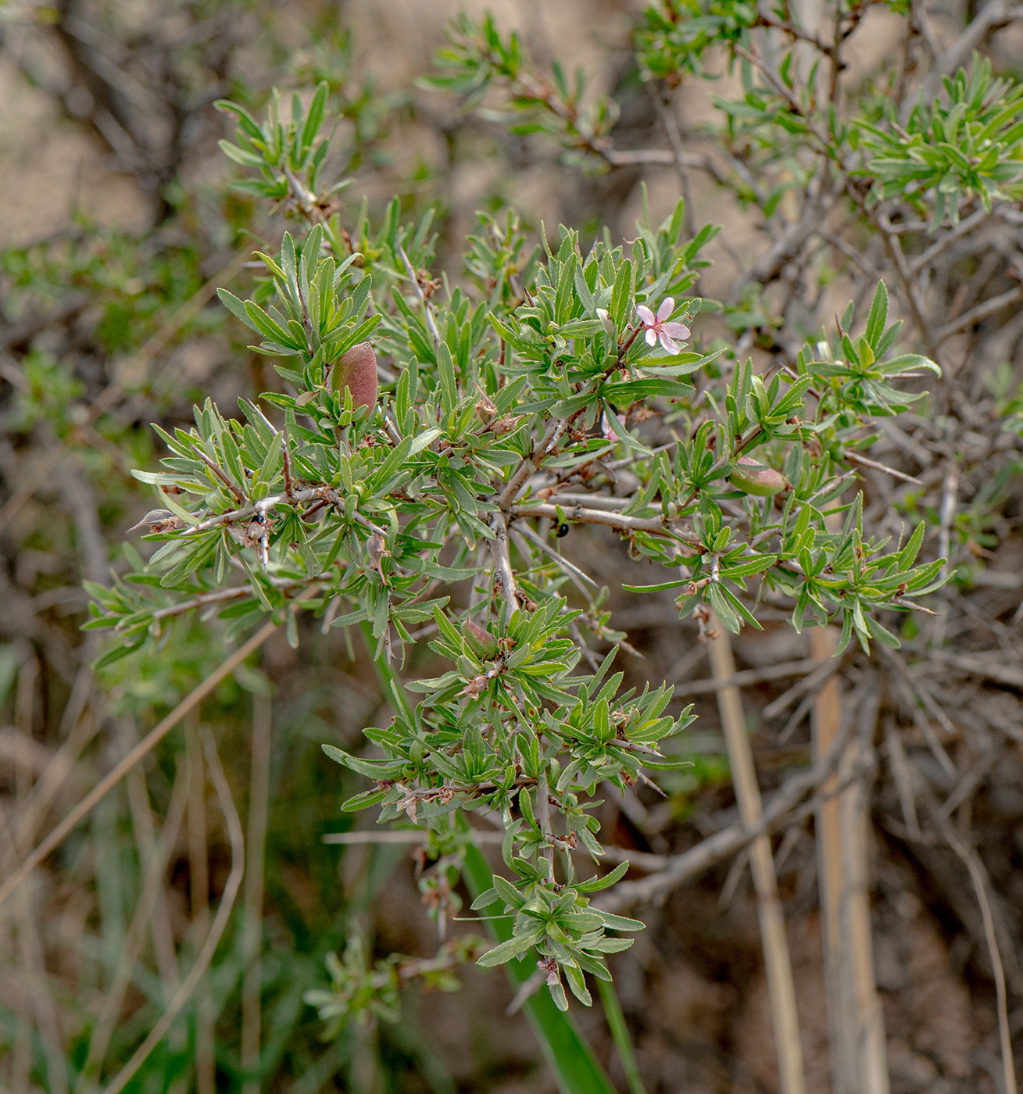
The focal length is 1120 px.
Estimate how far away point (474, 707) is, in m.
0.34
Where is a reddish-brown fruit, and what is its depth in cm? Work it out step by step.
Pixel: (357, 374)
Edges: (353, 346), (363, 406)
Span in pixels = sqrt((363 - 353)**2 + (406 - 346)**2) = 61 px
True span ~ 1.9 cm
Distance from the camera = focal length * true span / span in pixels = 1120 * 1.9 / 61 = 34.9 cm
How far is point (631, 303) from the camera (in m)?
0.33
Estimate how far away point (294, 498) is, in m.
0.33
